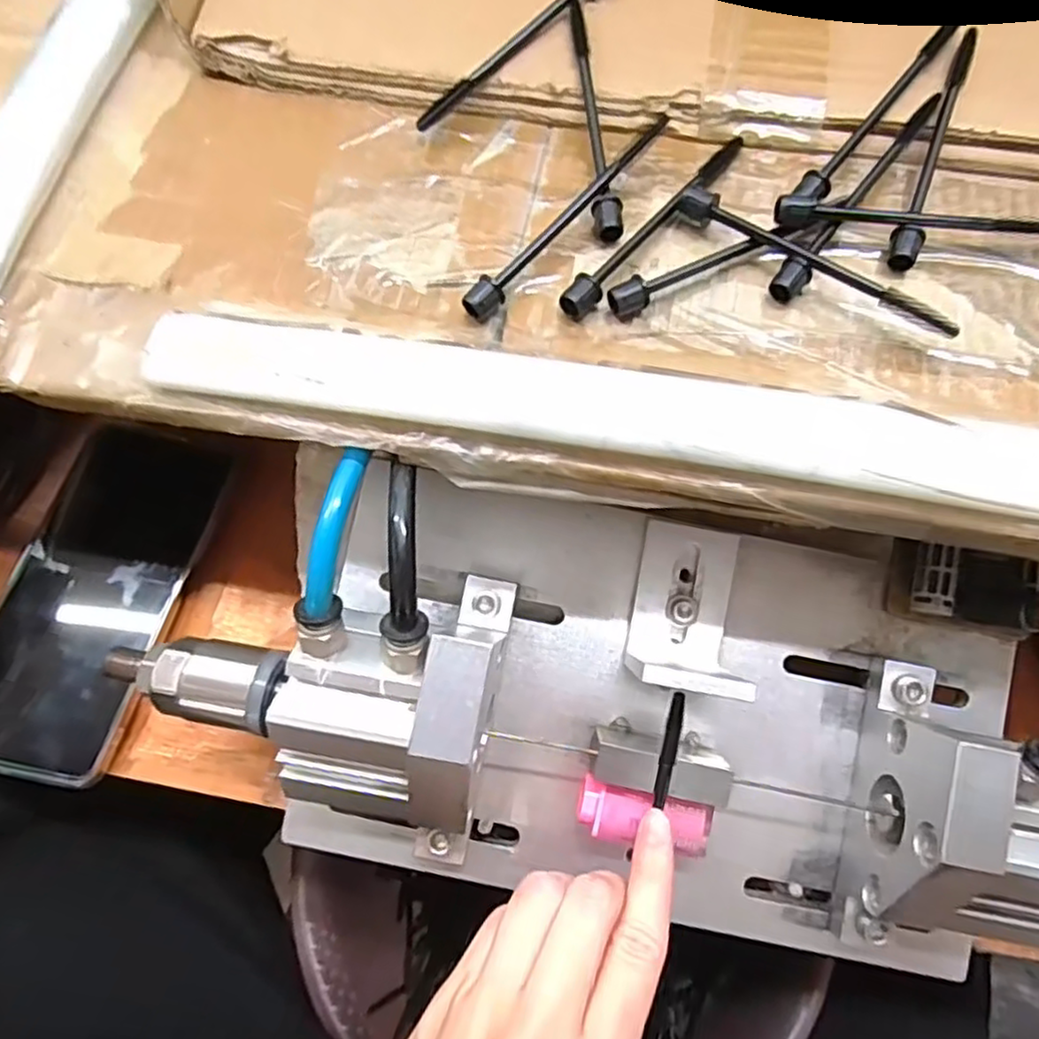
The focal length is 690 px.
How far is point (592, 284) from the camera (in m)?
0.235
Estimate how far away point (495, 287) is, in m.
0.233
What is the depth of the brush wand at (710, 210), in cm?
22.9
